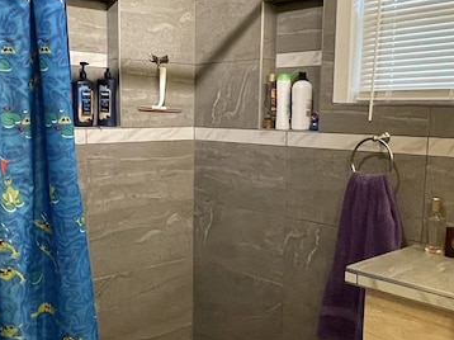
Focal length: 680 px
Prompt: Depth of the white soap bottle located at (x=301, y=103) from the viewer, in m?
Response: 2.300 meters

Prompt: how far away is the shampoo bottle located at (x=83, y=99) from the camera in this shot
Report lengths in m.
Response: 2.344 meters

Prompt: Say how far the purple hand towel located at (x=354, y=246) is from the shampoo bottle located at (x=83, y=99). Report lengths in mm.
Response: 1042 millimeters

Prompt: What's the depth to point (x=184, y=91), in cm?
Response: 264.8 centimeters

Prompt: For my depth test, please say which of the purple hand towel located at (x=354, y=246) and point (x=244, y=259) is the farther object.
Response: point (x=244, y=259)

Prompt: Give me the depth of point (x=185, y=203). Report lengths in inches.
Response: 107.2 inches

